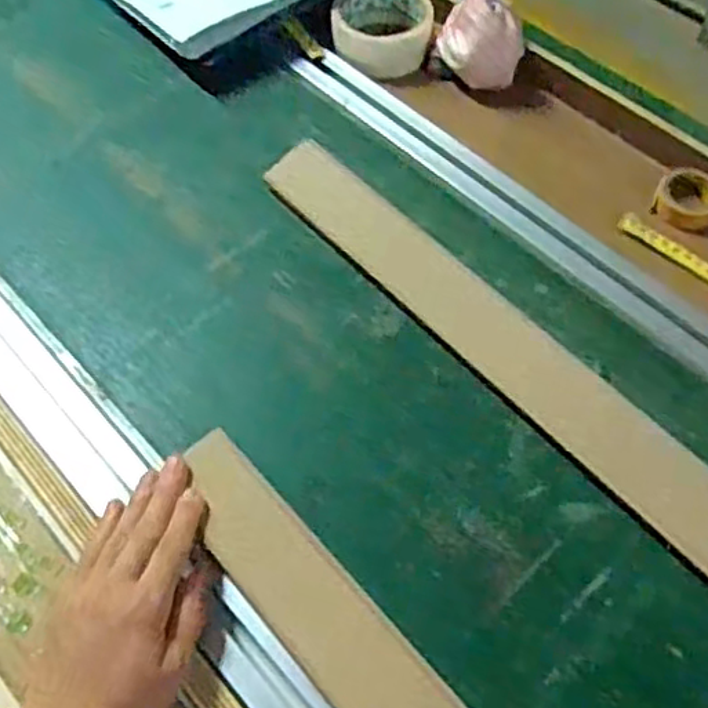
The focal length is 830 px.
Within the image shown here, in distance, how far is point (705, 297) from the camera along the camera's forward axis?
24.31 inches

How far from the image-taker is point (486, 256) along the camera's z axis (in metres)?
0.635

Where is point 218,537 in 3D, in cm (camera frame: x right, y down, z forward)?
(-7.8, 10.7, 49.0)

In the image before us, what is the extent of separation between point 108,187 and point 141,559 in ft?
1.146

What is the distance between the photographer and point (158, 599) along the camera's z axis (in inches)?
17.68

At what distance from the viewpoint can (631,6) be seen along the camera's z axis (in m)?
2.579

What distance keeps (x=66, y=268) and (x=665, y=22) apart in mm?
2419

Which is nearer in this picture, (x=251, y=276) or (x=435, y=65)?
(x=251, y=276)

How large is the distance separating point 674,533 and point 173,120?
20.53 inches

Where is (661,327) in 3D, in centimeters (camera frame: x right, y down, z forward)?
(21.9, -1.9, 58.7)

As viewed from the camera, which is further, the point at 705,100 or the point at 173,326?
the point at 705,100

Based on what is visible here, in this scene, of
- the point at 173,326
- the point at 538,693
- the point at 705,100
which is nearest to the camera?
the point at 538,693

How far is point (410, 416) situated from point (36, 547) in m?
0.247

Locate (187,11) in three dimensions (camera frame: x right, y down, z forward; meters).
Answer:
(-0.154, -0.316, 0.770)

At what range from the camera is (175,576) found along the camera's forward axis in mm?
465

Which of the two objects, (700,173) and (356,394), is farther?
(700,173)

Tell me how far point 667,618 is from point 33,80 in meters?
0.679

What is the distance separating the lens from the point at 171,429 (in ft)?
1.794

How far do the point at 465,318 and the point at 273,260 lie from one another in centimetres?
15.4

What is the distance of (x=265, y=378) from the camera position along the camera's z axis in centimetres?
57.3

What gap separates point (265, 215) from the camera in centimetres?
65.8

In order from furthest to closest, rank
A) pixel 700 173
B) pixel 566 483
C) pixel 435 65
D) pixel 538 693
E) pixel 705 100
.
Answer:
pixel 705 100, pixel 435 65, pixel 700 173, pixel 566 483, pixel 538 693

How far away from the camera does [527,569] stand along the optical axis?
496 millimetres
